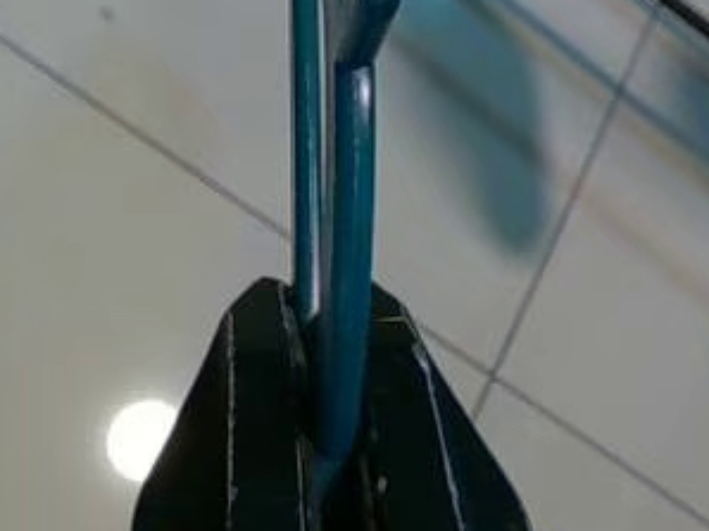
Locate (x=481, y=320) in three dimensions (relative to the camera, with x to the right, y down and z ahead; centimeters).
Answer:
(10.6, 4.5, 85.0)

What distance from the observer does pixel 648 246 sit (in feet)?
3.051

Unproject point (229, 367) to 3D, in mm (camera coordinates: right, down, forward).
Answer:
(-11, 9, 83)

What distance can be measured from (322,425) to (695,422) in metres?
0.871

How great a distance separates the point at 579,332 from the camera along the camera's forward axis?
34.61 inches

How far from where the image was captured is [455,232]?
86.5cm

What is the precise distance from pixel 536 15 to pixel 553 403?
378mm

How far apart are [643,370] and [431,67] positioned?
1.062ft

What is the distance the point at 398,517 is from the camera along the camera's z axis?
7.3 cm

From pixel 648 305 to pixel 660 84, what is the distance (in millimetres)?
236

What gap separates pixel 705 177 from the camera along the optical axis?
0.980 meters

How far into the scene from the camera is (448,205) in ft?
2.856

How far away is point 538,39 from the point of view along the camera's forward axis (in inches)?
37.84

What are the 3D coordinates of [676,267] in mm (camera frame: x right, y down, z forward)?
(292, 0, 934)

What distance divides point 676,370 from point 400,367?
34.12 inches

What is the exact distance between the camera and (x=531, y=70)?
3.104 feet

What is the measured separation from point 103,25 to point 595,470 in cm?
55.1

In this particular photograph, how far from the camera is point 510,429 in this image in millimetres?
832
